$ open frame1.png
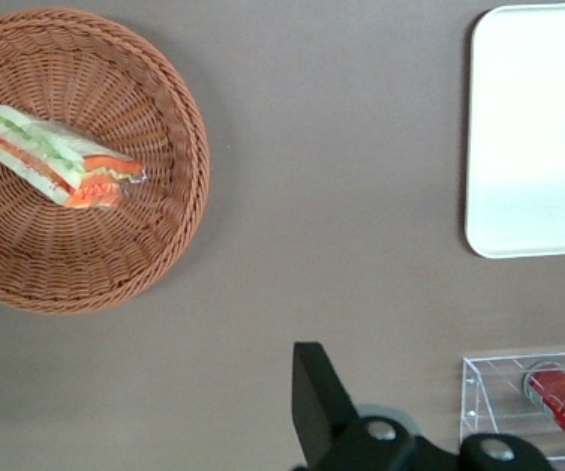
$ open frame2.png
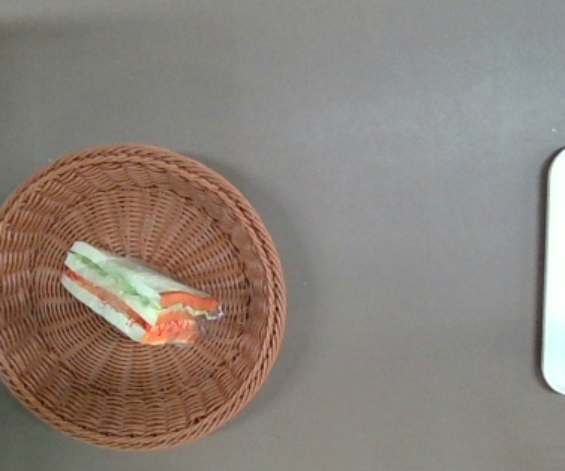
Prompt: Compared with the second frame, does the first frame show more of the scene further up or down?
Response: down

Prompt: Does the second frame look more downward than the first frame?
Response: no

